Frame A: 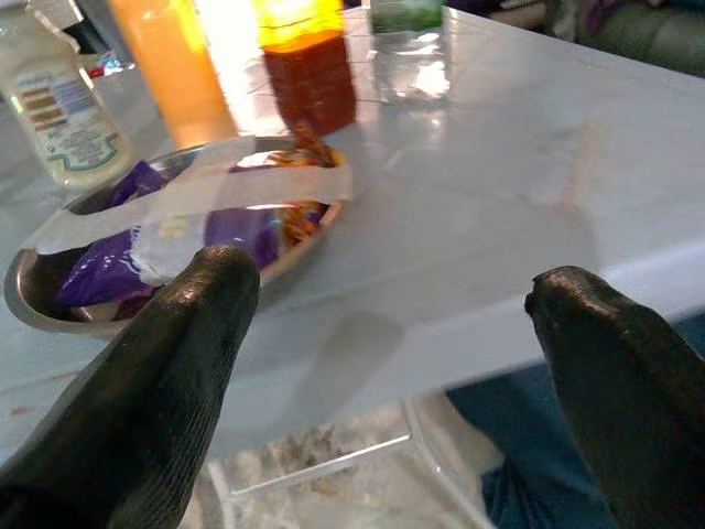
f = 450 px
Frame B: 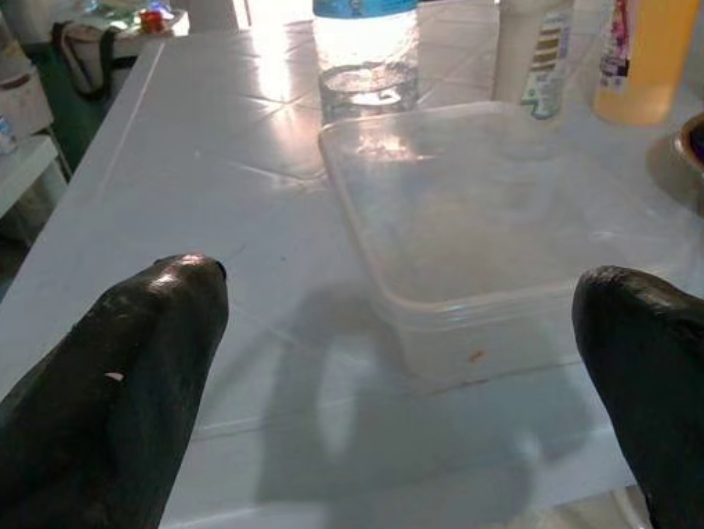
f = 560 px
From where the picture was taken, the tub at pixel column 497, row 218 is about 29 cm away.
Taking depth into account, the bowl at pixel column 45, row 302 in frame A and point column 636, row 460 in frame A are 21 cm apart.
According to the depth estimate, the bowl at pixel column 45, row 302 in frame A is 18 cm from the camera.
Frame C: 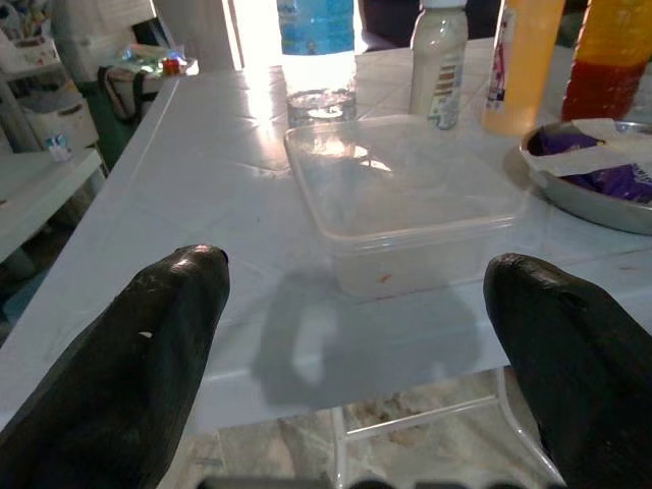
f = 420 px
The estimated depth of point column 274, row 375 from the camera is 19 cm.
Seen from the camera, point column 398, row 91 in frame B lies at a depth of 33 cm.
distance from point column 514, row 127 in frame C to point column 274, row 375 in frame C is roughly 34 cm
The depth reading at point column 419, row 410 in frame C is 87 cm.
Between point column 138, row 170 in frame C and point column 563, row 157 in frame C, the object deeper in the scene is point column 138, row 170 in frame C.
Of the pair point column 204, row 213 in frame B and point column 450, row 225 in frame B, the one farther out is point column 204, row 213 in frame B.
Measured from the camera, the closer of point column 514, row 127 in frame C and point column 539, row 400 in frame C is point column 539, row 400 in frame C.
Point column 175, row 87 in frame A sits 30 cm from the camera.
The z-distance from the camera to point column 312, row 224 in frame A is 19 cm.
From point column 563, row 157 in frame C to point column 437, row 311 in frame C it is 17 cm.
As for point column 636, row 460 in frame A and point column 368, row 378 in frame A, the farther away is point column 368, row 378 in frame A.
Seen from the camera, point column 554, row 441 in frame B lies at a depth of 18 cm.
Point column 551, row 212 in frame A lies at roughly 20 cm from the camera.
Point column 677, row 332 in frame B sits 7 cm from the camera.
